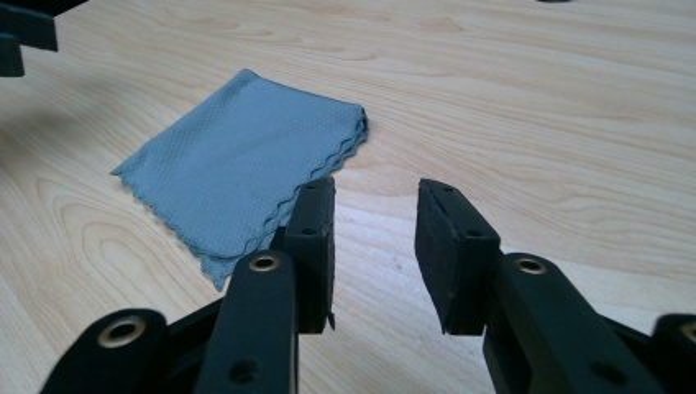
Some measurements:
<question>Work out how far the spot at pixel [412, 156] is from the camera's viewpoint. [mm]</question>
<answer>Its depth is about 209mm.</answer>
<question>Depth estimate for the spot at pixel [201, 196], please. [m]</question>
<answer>Looks like 0.216m.</answer>
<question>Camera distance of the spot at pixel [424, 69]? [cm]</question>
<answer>Estimated at 26.3cm.</answer>
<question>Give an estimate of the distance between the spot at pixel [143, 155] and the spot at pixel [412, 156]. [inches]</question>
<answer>7.1in</answer>
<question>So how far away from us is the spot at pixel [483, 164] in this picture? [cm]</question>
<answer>That's 19.7cm.</answer>
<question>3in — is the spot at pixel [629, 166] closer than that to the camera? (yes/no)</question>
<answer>no</answer>
